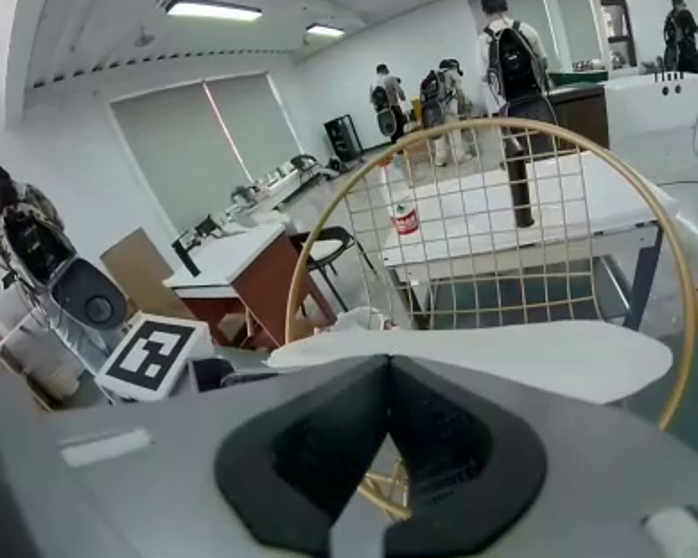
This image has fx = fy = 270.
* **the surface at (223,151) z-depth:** 375.0 centimetres.
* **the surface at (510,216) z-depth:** 54.5 centimetres.
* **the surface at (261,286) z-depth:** 108.2 centimetres.
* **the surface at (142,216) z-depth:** 276.0 centimetres.
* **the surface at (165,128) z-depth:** 295.6 centimetres.
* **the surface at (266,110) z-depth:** 441.4 centimetres.
